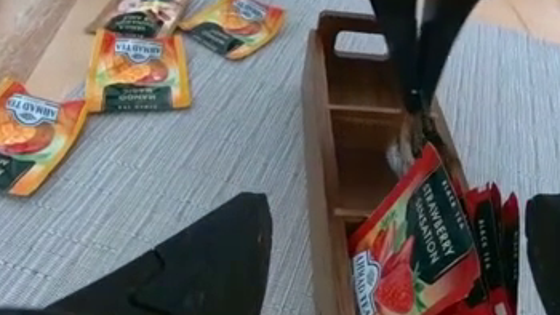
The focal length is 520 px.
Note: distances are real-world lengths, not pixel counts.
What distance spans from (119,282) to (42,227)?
0.790 feet

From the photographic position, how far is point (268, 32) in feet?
1.395

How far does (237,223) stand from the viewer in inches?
3.40

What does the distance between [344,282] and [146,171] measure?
15.0 cm

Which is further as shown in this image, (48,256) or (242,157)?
(242,157)

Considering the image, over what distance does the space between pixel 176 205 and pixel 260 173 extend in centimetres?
5.3

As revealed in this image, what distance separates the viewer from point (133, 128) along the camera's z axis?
1.123ft

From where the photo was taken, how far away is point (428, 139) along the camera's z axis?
10.22 inches

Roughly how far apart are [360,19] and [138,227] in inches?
7.59

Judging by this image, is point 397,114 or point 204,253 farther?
point 397,114

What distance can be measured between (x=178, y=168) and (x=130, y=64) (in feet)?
0.328

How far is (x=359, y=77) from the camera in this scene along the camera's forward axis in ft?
1.224

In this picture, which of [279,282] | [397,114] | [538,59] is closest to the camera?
[279,282]

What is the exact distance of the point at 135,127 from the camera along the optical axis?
1.123ft

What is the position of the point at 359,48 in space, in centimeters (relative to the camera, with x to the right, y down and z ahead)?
(6.5, -8.8, 41.0)

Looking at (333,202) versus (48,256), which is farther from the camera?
(48,256)

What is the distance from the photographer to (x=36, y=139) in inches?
12.63

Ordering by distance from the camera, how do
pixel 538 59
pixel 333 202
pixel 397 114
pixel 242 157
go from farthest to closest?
pixel 538 59
pixel 242 157
pixel 397 114
pixel 333 202

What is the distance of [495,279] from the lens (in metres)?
0.189

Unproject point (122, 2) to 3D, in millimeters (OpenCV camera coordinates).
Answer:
(-128, -128, 435)

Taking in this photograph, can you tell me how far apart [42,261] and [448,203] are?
0.654ft

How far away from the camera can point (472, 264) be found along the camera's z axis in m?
0.175

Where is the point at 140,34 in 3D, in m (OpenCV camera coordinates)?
(-0.106, -0.095, 0.407)
